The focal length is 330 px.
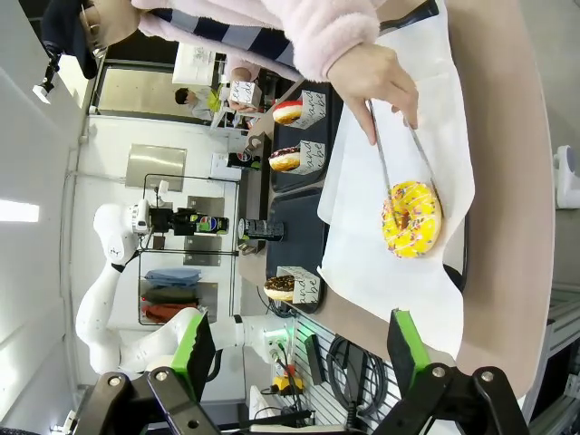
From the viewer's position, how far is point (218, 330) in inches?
42.84

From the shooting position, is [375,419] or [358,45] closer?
[358,45]

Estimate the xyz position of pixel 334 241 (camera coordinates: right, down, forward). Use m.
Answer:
(0.077, 0.021, 0.507)

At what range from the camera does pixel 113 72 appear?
343.4 cm

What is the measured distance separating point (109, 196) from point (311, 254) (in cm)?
384.6

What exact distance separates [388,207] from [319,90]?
0.329m

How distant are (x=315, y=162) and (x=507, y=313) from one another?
0.400 m

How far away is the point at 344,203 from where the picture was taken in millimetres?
477

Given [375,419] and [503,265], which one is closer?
[503,265]

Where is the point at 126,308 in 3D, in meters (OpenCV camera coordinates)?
(-2.174, 1.106, 4.090)

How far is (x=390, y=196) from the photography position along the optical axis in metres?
0.381

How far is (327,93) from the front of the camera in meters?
0.570

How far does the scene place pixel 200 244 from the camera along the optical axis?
14.433ft

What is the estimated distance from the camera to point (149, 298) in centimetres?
427.0

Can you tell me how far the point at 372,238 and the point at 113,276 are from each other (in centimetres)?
77.8

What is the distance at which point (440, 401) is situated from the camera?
0.250 feet

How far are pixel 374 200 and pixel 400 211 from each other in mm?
71

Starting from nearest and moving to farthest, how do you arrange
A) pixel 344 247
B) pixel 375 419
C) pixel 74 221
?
pixel 344 247 < pixel 375 419 < pixel 74 221

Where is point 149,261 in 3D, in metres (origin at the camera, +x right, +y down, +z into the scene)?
(-1.825, 0.454, 4.203)

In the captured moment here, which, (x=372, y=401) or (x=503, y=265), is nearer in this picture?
(x=503, y=265)

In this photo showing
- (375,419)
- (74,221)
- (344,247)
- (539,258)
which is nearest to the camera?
(539,258)

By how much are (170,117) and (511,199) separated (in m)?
4.072

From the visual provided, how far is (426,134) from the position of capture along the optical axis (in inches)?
13.81
